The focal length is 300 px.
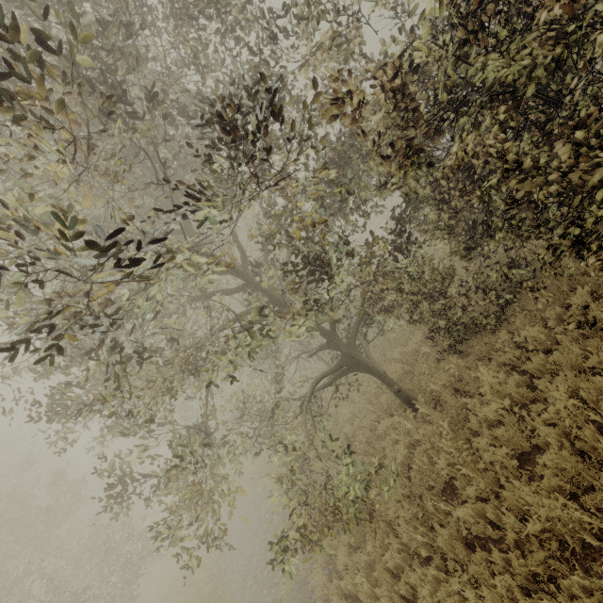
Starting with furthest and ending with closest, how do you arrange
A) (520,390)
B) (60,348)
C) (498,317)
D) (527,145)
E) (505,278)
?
(498,317), (505,278), (520,390), (527,145), (60,348)

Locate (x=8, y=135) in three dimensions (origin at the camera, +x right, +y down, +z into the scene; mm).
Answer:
(-6004, -3402, 6168)

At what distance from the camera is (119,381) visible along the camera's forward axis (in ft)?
11.5

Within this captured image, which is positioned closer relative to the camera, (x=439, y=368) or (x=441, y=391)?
(x=441, y=391)

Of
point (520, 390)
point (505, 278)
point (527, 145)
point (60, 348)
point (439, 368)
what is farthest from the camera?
point (439, 368)

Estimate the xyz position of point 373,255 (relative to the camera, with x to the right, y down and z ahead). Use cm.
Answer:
(110, -70, 461)

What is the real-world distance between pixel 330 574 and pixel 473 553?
375 centimetres

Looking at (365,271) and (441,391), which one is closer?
(365,271)

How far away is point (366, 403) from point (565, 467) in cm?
593

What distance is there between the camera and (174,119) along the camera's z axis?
5.44 meters

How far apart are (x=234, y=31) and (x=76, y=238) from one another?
5165 millimetres

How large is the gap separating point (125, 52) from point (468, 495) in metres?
8.10

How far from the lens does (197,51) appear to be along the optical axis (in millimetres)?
4898

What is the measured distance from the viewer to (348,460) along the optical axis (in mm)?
4715

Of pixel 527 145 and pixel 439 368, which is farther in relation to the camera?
pixel 439 368

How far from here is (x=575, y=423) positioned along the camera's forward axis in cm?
421

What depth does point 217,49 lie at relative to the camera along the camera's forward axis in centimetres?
505

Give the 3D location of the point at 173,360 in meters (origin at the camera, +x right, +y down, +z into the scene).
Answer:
(-2.21, 1.02, 5.23)

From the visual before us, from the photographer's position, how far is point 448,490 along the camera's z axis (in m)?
5.57

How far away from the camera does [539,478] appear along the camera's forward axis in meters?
4.39

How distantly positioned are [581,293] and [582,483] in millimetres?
3200

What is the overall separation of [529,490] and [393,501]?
2343 millimetres

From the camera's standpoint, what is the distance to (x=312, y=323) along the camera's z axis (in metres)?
5.07
